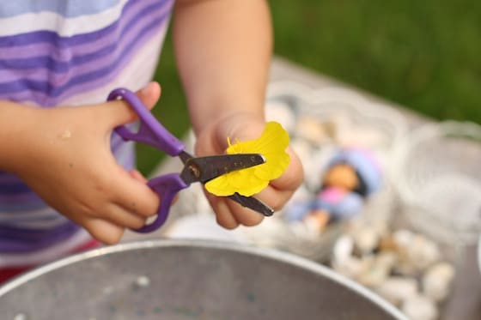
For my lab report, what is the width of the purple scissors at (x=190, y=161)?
5.7 cm.
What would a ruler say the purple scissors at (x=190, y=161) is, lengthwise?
12.4 cm.
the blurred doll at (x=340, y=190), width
4.6 cm.
